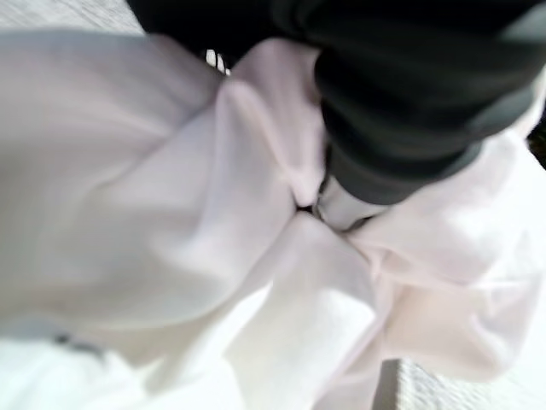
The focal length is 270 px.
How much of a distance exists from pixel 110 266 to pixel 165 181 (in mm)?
36

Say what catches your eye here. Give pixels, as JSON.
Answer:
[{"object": "white cloth", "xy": [213, 256]}]

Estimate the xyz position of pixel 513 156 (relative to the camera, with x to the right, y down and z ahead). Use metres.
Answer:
(0.075, -0.020, 0.085)

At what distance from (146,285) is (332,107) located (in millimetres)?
80

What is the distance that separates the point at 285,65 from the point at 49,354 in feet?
0.356

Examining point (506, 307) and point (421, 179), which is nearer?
point (421, 179)

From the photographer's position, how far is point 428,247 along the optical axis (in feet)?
0.285

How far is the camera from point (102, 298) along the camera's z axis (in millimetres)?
90

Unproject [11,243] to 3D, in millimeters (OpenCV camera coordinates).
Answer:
(-93, 8, 93)

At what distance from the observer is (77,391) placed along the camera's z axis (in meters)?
0.074

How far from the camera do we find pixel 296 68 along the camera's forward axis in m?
0.079

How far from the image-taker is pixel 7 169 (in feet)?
0.316

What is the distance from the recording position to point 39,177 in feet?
0.317

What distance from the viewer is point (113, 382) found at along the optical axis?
8.1cm

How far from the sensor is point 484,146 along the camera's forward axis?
8.4cm

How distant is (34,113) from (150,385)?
0.335 feet
